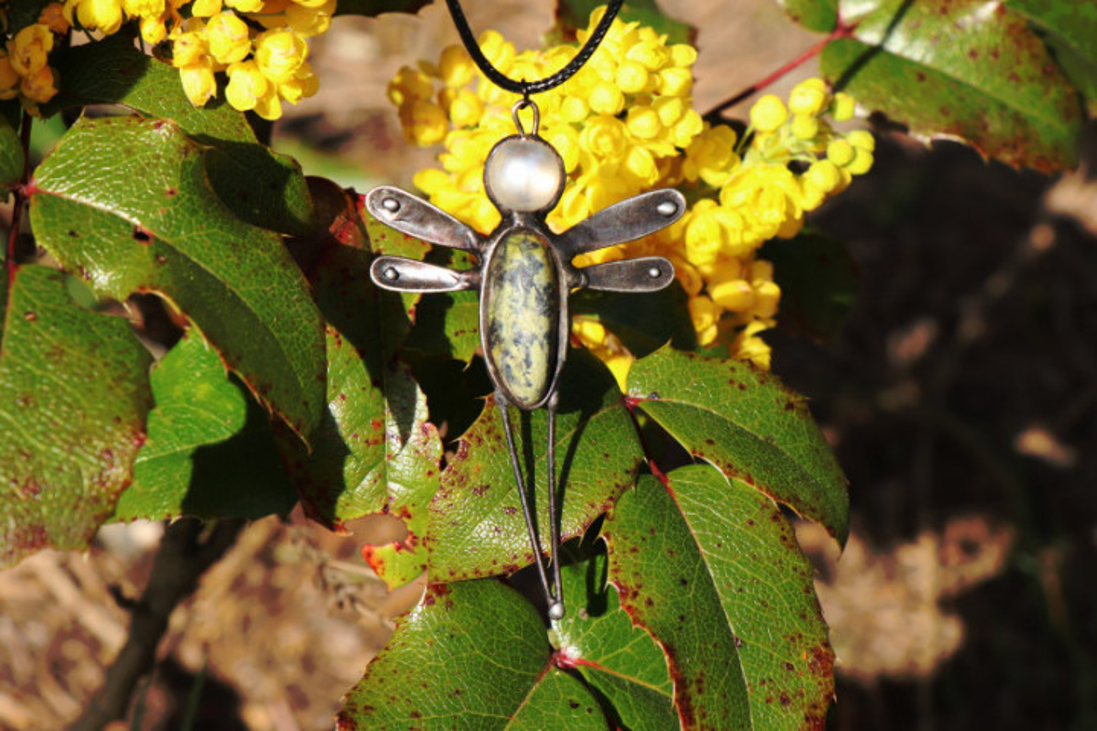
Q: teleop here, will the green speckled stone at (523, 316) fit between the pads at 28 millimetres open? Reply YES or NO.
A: YES
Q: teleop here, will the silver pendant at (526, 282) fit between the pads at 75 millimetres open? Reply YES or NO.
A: YES
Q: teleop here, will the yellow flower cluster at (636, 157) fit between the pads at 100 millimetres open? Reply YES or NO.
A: YES
